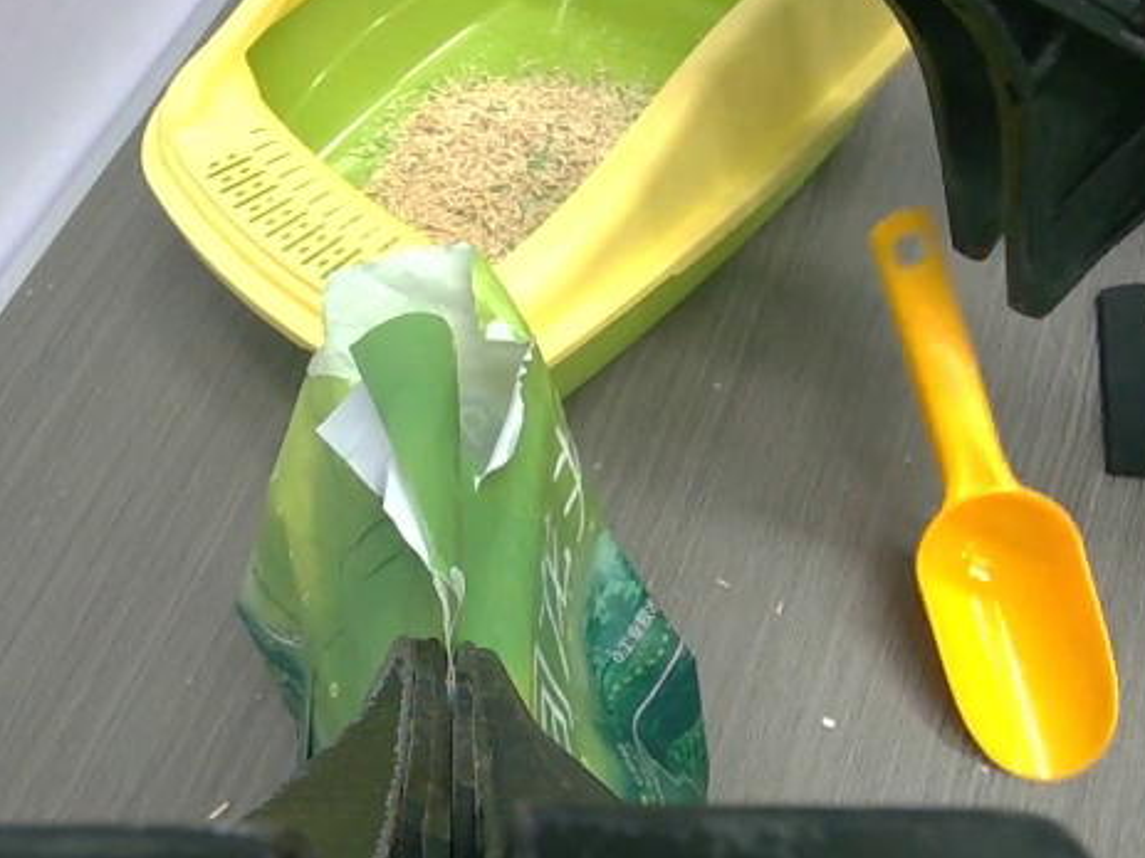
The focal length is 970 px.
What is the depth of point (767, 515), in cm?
45.0
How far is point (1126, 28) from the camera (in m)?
0.263
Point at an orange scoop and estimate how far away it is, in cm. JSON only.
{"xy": [1007, 592], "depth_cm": 38.9}
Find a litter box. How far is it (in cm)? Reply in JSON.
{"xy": [760, 48], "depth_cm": 38.8}
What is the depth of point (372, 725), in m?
0.107
